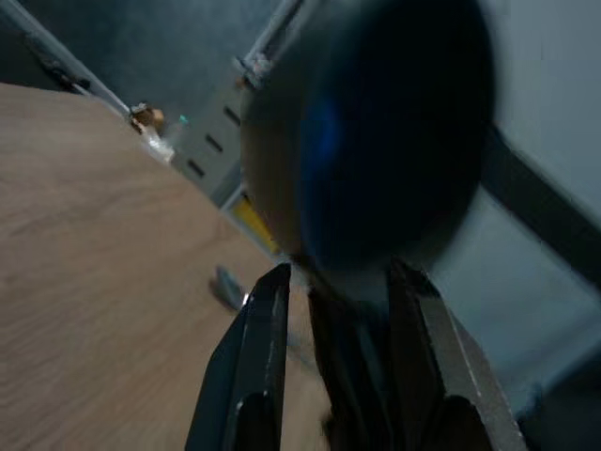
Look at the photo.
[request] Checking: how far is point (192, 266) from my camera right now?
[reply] 42.6 centimeters.
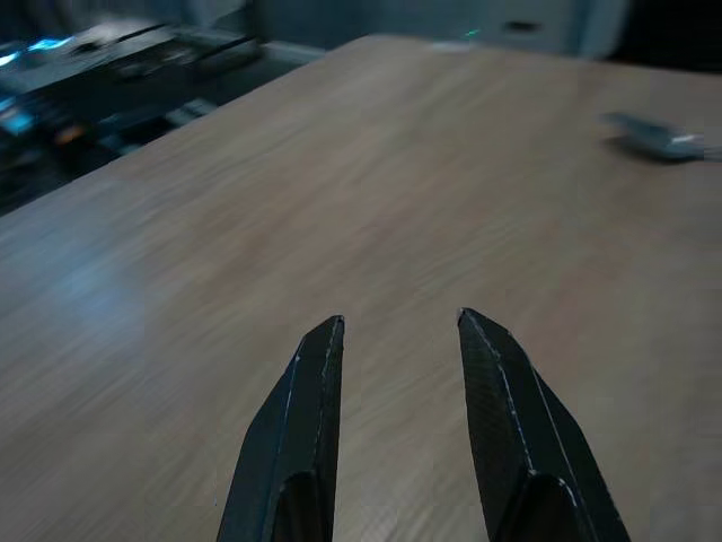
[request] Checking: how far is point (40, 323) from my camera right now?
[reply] 26.7 centimeters.
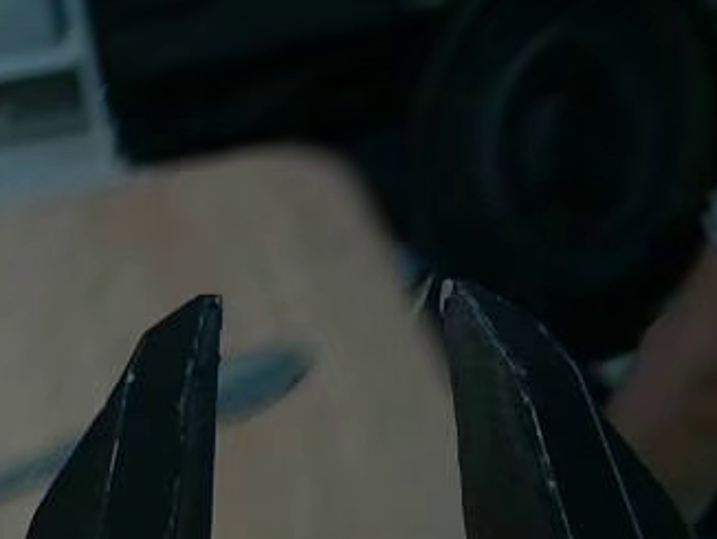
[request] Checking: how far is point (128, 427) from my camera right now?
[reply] 7.9 centimeters.
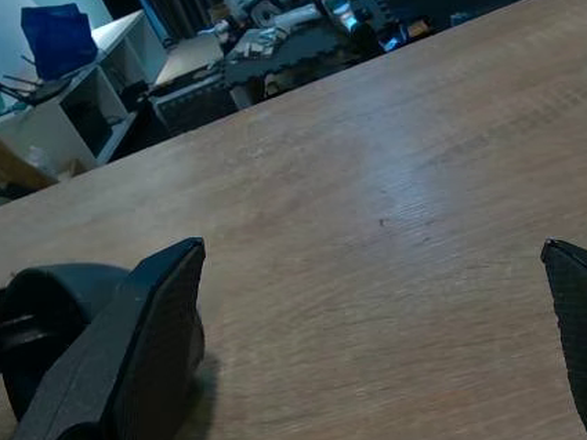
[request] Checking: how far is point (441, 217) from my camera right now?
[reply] 27.5 centimeters.
